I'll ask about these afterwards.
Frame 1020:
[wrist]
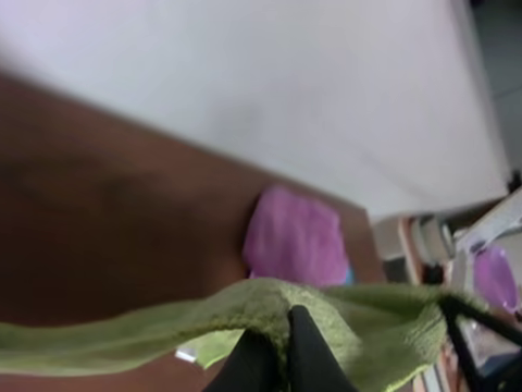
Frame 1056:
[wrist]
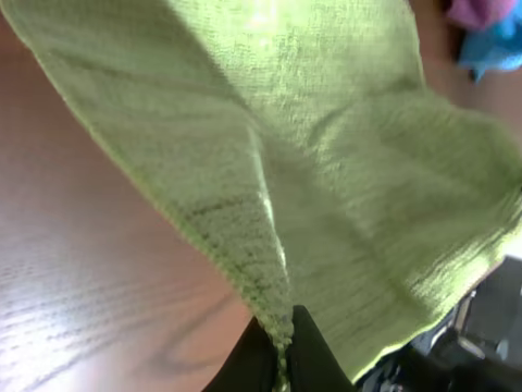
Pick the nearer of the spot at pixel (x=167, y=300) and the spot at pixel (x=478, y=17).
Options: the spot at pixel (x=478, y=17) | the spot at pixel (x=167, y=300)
the spot at pixel (x=167, y=300)
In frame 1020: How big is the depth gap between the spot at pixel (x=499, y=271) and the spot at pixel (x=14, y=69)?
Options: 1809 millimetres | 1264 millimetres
1264 millimetres
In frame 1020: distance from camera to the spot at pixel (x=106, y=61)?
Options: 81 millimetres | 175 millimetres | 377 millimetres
377 millimetres
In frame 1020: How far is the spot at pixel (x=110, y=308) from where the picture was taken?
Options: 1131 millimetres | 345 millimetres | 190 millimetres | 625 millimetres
345 millimetres
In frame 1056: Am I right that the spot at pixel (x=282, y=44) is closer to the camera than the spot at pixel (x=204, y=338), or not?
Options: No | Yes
Yes
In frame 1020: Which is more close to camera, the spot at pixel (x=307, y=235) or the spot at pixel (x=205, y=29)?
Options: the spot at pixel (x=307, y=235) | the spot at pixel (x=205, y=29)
the spot at pixel (x=205, y=29)
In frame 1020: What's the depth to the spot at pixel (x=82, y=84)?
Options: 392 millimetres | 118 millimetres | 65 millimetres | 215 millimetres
392 millimetres
